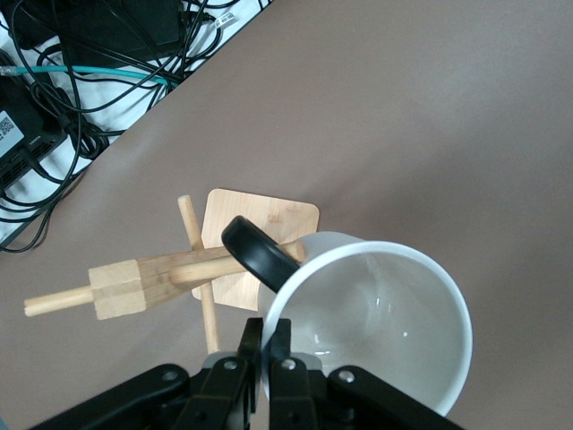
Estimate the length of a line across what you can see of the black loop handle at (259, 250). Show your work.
Actual size ~ 1.7 cm
Opposite edges: (245, 267), (270, 238)
Size in the image = sqrt((270 - 245)**2 + (267 - 238)**2) = 38 px
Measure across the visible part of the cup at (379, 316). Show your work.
Actual size ~ 9.7 cm
Opposite edges: (261, 280), (470, 345)
Size in the image = sqrt((470 - 261)**2 + (345 - 280)**2) = 219 px
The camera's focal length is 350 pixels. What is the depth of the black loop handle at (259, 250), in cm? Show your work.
Depth = focal length * actual size / size in the image = 350 * 1.7 / 38 = 15.7 cm
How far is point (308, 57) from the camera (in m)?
0.51
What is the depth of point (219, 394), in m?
0.10
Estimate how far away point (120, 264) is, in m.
0.15
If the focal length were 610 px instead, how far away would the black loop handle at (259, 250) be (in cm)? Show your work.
Depth = focal length * actual size / size in the image = 610 * 1.7 / 38 = 27.3 cm
